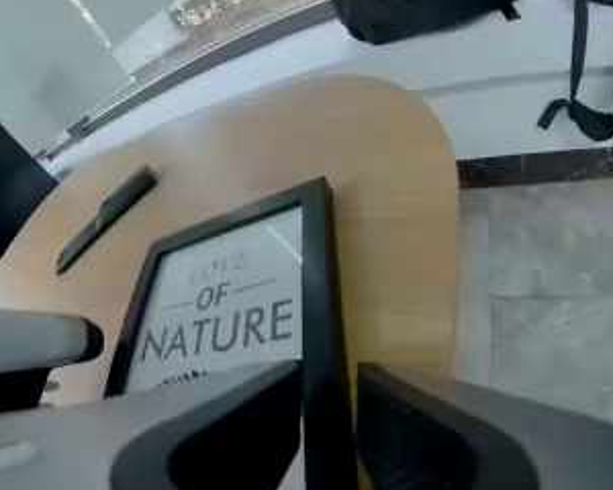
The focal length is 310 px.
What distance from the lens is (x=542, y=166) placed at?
59.2 centimetres

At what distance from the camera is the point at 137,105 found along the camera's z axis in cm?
115.2

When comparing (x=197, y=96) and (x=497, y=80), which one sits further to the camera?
(x=197, y=96)

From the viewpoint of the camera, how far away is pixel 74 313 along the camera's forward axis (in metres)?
0.264

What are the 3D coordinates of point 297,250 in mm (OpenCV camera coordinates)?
(-5, 3, 153)

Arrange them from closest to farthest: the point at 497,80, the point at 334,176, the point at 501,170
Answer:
the point at 334,176
the point at 497,80
the point at 501,170

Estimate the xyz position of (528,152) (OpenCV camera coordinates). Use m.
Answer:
(0.483, -0.196, 0.561)

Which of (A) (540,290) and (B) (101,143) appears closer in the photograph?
(A) (540,290)

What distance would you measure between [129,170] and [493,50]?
2.024 feet

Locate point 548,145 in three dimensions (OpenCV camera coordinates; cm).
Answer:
(51.2, -20.2, 52.5)

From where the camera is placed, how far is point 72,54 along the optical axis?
905mm

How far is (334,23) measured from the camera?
653 mm

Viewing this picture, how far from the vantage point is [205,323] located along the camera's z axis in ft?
0.501

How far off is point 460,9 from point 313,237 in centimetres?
48.1

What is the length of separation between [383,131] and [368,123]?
0.068ft

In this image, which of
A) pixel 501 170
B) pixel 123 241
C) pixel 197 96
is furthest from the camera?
pixel 197 96

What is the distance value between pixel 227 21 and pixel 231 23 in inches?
0.55

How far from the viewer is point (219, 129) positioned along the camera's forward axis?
0.364 metres

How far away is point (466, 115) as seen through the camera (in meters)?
0.538

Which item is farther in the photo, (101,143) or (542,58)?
(101,143)

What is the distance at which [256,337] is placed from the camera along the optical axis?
138mm

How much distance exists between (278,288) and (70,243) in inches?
14.11

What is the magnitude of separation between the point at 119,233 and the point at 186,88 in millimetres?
791
